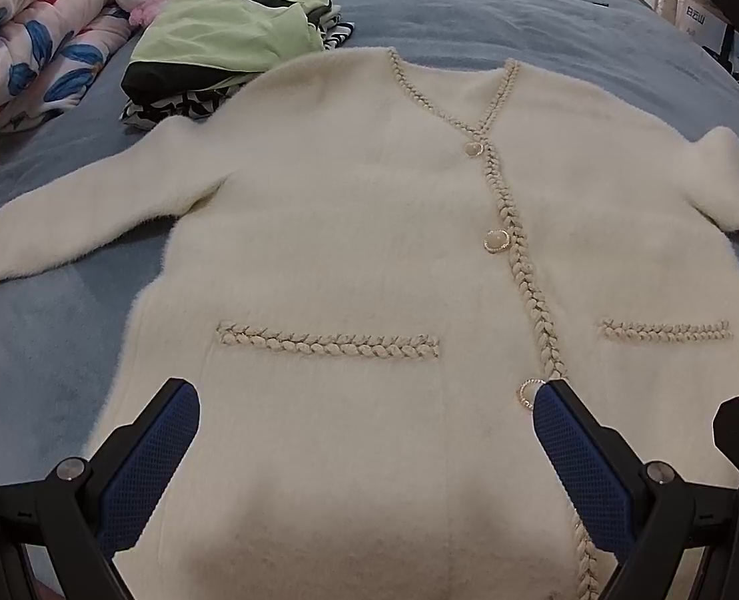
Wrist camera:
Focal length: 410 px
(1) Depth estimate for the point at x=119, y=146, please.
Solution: 0.446 m
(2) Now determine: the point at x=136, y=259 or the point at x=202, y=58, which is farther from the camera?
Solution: The point at x=202, y=58
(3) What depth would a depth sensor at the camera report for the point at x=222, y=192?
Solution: 0.351 m
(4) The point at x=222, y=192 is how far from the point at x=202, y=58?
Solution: 0.219 m
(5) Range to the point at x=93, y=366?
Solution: 0.263 m
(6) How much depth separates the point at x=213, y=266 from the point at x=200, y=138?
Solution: 0.096 m
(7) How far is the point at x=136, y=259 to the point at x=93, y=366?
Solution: 0.108 m
